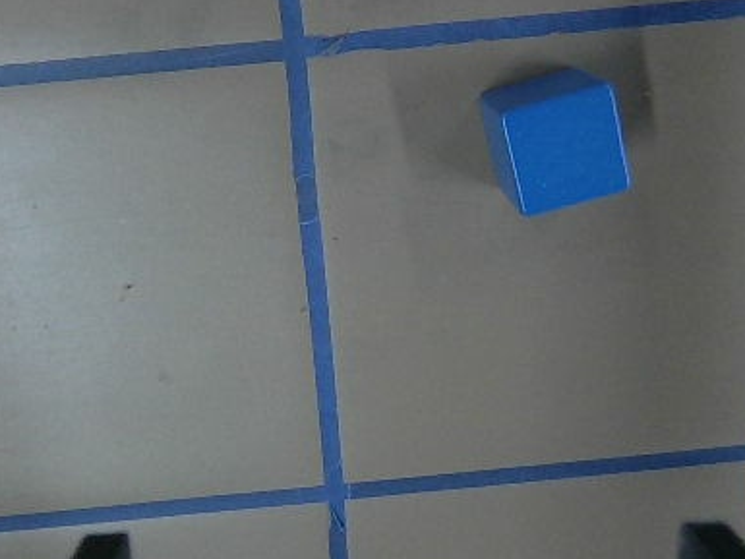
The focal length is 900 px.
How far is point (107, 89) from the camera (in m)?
0.419
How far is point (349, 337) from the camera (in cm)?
46.0
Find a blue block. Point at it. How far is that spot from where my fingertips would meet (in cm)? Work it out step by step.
Where the fingertips would meet: pixel (399, 548), depth ≈ 16.0 cm
Blue block: pixel (554, 126), depth ≈ 38.0 cm
Forward = object depth − fingertip depth = 38.0 − 16.0 = 22.0 cm
Right of the fingertips ≈ 8.2 cm
Down from the fingertips ≈ -9.9 cm
Total distance = √(forward² + right² + down²) = √(22.0² + 8.2² + (-9.9)²) = 25.5 cm
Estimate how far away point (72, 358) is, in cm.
45.8
